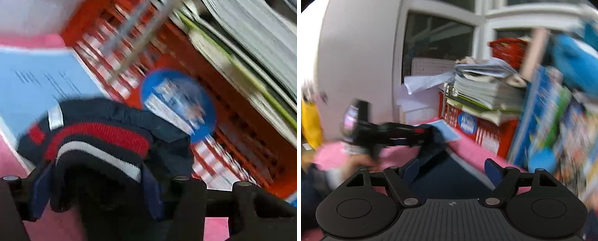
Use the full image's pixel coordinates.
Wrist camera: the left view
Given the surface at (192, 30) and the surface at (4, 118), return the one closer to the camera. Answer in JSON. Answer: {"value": "surface at (4, 118)"}
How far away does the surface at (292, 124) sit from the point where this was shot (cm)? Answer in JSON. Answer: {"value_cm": 24.9}
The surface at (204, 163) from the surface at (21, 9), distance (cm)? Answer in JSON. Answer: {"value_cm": 28.6}
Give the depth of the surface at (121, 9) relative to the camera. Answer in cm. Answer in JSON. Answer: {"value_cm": 34.2}
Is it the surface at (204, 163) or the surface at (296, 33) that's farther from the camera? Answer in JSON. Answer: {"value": "surface at (204, 163)"}
